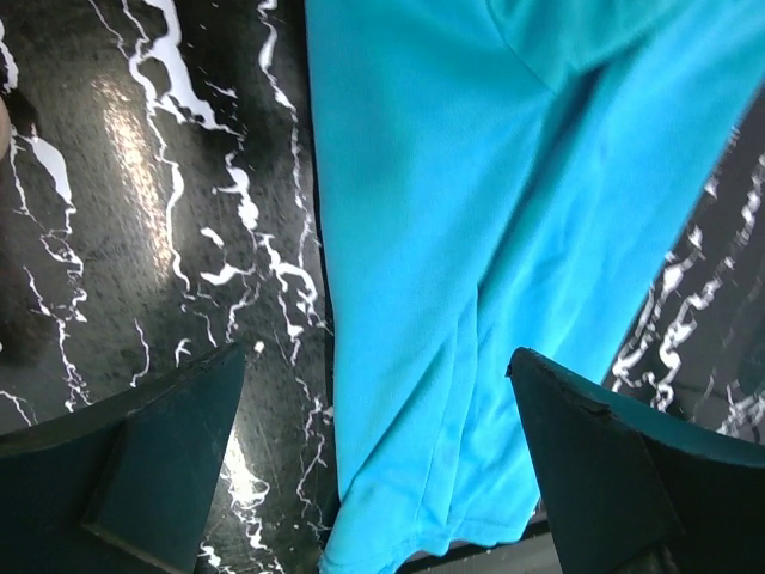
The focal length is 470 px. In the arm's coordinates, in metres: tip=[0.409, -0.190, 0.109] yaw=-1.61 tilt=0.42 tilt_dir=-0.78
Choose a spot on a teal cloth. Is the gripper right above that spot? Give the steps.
Teal cloth: pixel (516, 152)
Spot straight below the gripper: (330, 245)
Offset right in the picture: about 0.079 m
Offset up in the picture: about 0.041 m
Picture right, in the arm's axes = (cos(yaw), sin(yaw)) = (cos(-1.61), sin(-1.61)) = (-0.039, -0.999)
Picture up, in the arm's axes = (-sin(yaw), cos(yaw)) = (0.999, -0.039)
Move = offset right * picture right + offset up * picture up = 0.079 * (-0.039, -0.999) + 0.041 * (0.999, -0.039) = (0.038, -0.081) m
New position = tip + move = (0.409, -0.190) + (0.038, -0.081) = (0.447, -0.271) m
Length of the move = sqrt(0.038^2 + (-0.081)^2) = 0.089 m
Lined up (within 0.02 m)? 0.089 >= 0.02, so no
